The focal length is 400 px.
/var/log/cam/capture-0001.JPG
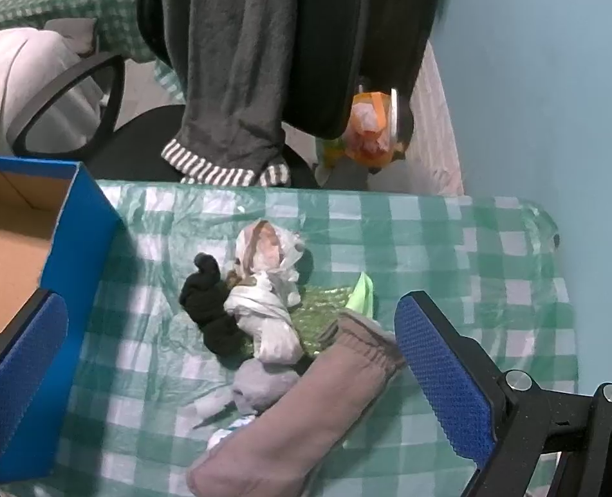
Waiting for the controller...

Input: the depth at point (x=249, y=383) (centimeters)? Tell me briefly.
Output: It's 32.4 centimeters away.
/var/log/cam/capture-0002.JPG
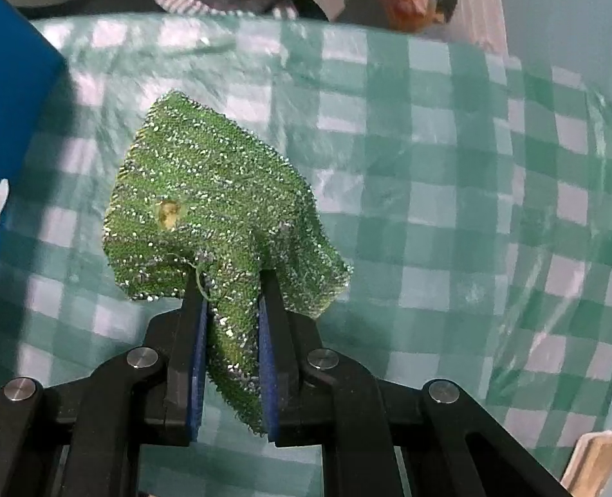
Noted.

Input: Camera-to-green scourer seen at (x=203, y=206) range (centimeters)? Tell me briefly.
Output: It's about 11.8 centimeters away.
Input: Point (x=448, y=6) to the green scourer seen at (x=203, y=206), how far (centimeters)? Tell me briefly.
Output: It comes to 109.7 centimeters.
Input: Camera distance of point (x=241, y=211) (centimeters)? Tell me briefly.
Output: Close to 11.9 centimeters.
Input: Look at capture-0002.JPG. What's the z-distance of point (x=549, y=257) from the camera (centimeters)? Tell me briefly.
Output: It's 27.1 centimeters away.
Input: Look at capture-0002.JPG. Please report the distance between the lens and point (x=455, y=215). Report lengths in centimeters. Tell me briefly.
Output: 27.5 centimeters.
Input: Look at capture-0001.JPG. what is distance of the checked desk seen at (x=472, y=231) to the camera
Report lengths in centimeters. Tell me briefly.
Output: I'd estimate 44.2 centimeters.
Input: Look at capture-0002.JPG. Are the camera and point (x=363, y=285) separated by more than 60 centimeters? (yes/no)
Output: no
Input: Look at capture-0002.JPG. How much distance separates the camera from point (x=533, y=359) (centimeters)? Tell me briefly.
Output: It's roughly 26.3 centimeters from the lens.
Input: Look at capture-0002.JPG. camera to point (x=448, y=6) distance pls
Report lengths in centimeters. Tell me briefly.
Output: 89.9 centimeters.
